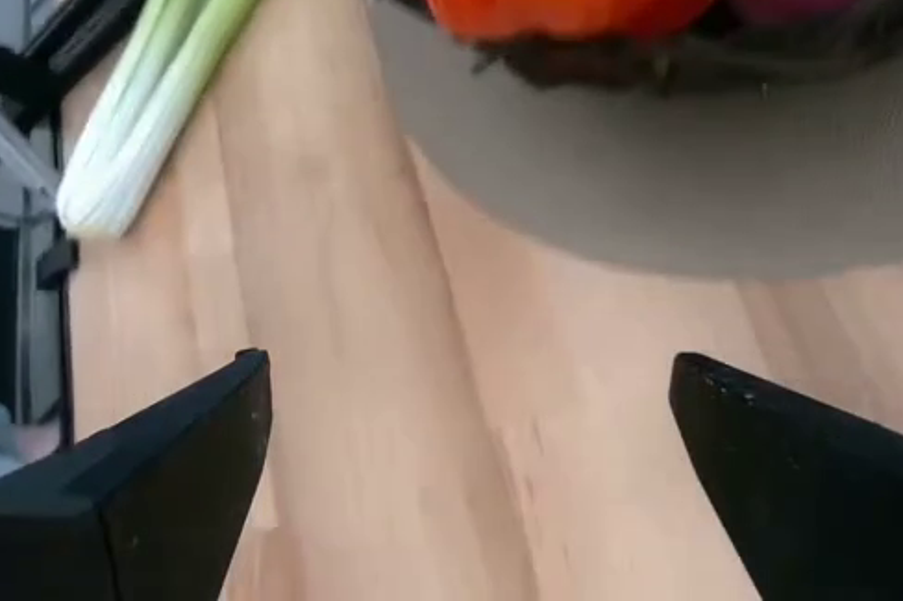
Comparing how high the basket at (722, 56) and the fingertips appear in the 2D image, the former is higher.
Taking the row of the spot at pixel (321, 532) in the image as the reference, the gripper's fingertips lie above it.
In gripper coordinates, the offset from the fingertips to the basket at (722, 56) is 59 millimeters to the right, 54 millimeters up and 52 millimeters forward.
